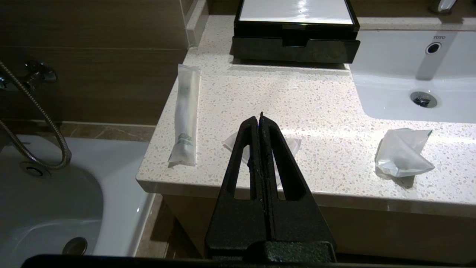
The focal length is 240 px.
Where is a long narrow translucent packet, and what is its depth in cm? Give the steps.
Location: (185, 115)
Endpoints: (174, 115), (196, 116)
Size in the image = sqrt((196 - 174)^2 + (116 - 115)^2) = 22 px
Actual size ≈ 3.2 cm
Distance = focal length * actual size / size in the image = 240 * 3.2 / 22 = 34.9 cm
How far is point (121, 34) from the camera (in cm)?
48.7
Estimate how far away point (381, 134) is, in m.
0.34
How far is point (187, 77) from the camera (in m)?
0.41
